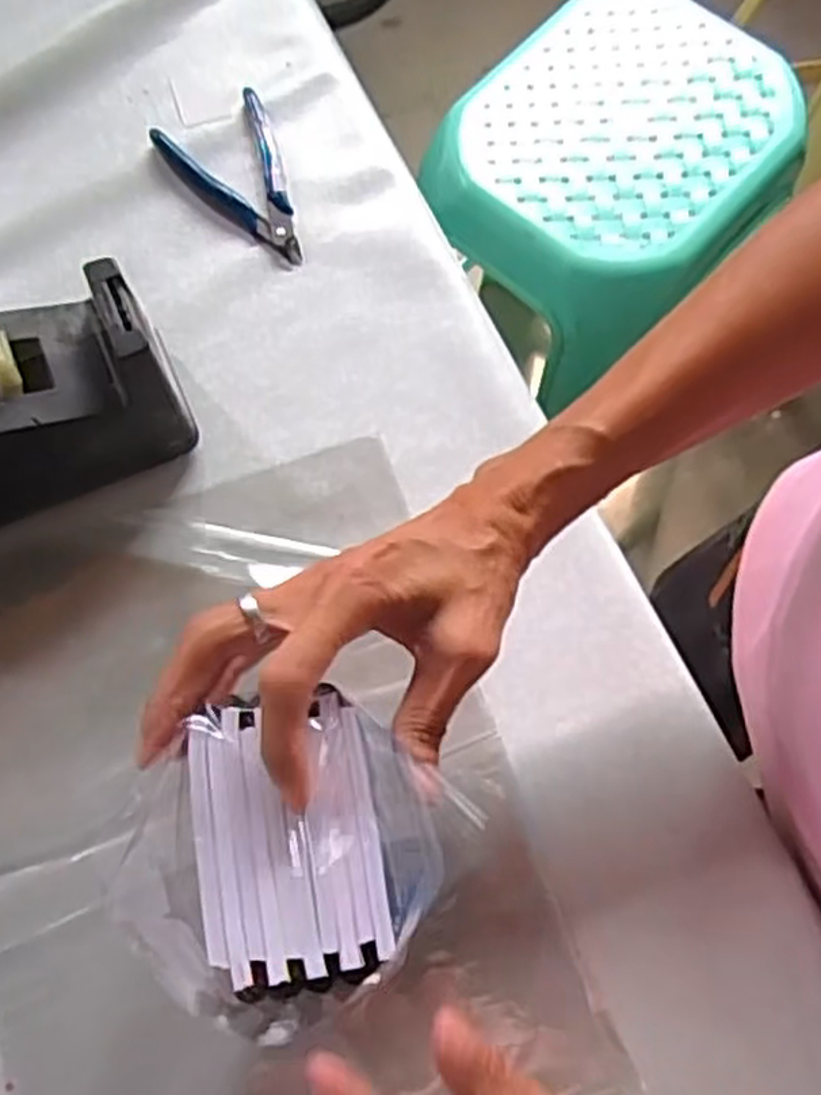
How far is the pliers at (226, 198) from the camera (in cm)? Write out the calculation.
Edges: (149, 130), (301, 262)
Real span parallel to the image plane ≈ 11.7 cm
Span in the image = sqrt((301 - 149)^2 + (262 - 130)^2) = 201 px
Focal length ≈ 920 px
Depth = focal length * real span / span in the image = 920 * 11.7 / 201 = 53.6 cm
